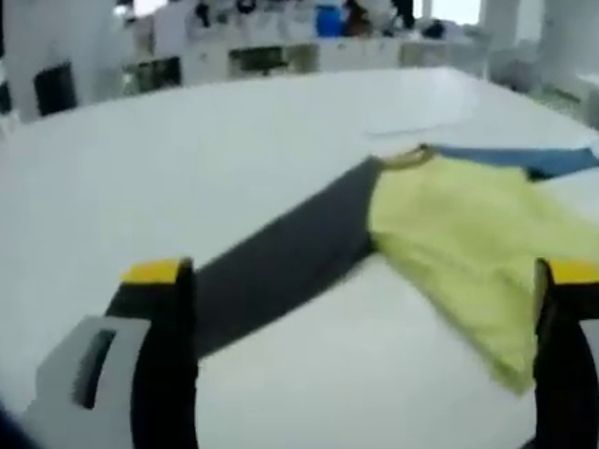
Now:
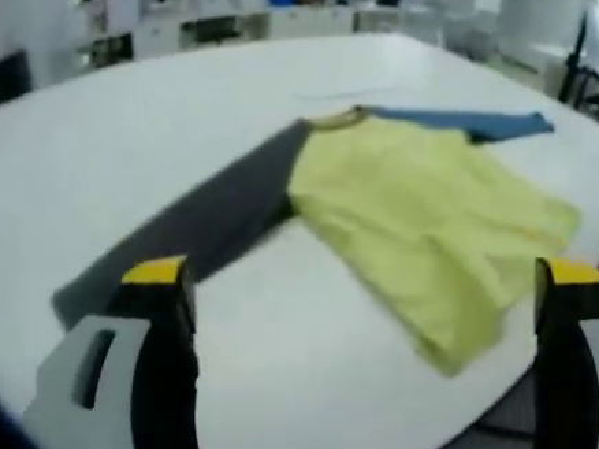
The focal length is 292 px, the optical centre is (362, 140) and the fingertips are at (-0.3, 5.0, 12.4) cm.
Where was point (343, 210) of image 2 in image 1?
[423, 246]
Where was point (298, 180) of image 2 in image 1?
[376, 217]
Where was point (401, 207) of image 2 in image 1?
[474, 243]
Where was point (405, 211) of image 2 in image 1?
[477, 246]
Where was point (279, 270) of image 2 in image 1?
[365, 303]
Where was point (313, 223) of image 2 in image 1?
[395, 259]
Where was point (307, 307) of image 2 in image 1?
[392, 336]
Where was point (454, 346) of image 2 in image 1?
[524, 369]
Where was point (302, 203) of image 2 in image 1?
[383, 240]
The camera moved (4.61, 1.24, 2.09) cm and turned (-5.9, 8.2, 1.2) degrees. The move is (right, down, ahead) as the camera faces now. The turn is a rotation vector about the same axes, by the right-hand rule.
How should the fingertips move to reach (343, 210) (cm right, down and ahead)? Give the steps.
Match in image 1: (423, 246)
Lens distortion: too large to triangulate
Depth by eye ≈ 30.4 cm
Right of the camera = (x - centre x) · depth / focal length = (343 - 362) · 30.4 / 292 = -2.0 cm
Down from the camera = (y - centre y) · depth / focal length = (210 - 140) · 30.4 / 292 = 7.3 cm
Offset = (right, down, depth) - fingertips = (-2.0, 7.3, 30.4) - (-0.3, 5.0, 12.4) = (-1.7, 2.3, 18.0) cm
Would closing now pinch that exact spot? no
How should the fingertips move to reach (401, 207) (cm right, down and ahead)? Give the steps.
Match in image 1: (474, 243)
Lens distortion: too large to triangulate
Depth by eye ≈ 33.0 cm
Right of the camera ≈ 4.5 cm
Down from the camera ≈ 7.8 cm
Offset = (right, down, depth) - fingertips = (4.5, 7.8, 33.0) - (-0.3, 5.0, 12.4) = (4.8, 2.8, 20.6) cm
Would closing now pinch that exact spot? no
